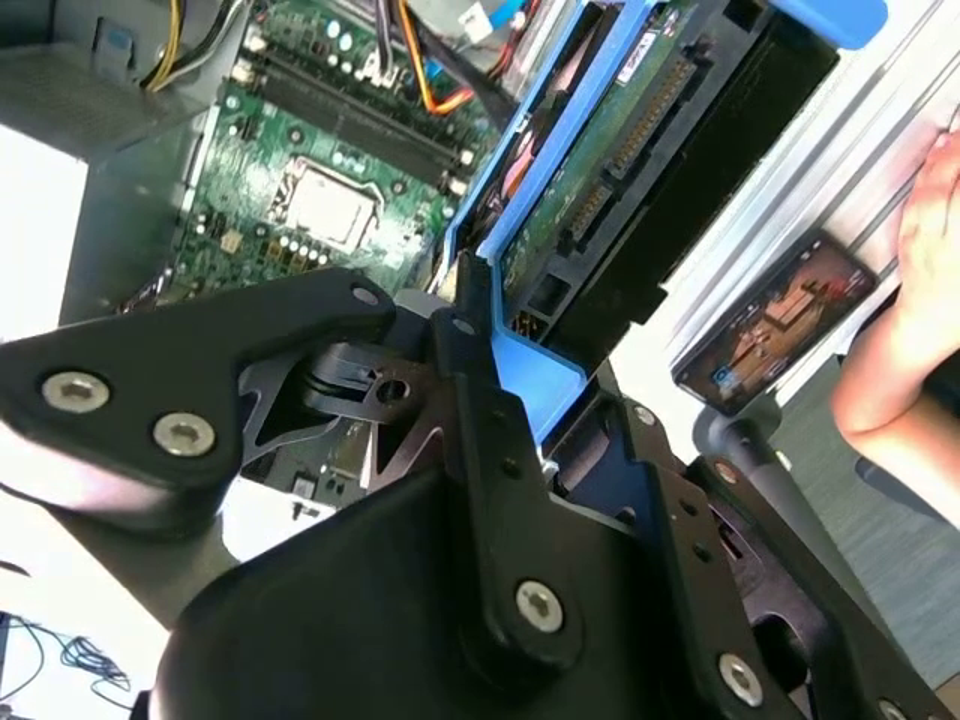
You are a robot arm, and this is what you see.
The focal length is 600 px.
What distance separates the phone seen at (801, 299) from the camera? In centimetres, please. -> It's roughly 47.1 centimetres from the lens.
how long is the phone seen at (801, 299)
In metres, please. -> 0.160 metres.
